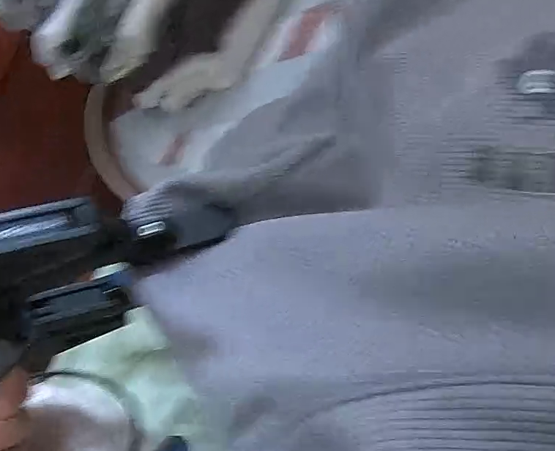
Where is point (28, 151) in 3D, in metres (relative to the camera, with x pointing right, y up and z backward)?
(-0.358, 0.119, -0.741)

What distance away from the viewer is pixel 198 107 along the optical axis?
55.7 centimetres

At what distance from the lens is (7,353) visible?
0.197m

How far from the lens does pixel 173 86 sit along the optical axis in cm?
52.8

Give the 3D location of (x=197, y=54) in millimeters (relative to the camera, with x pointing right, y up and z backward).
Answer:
(-74, 163, -499)

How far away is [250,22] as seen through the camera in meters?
0.509

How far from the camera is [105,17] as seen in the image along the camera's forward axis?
485 millimetres

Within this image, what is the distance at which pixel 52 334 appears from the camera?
0.207m

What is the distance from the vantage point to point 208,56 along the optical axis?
500 millimetres

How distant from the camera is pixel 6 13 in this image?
0.439 meters

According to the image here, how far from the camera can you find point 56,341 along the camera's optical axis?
20.9 centimetres
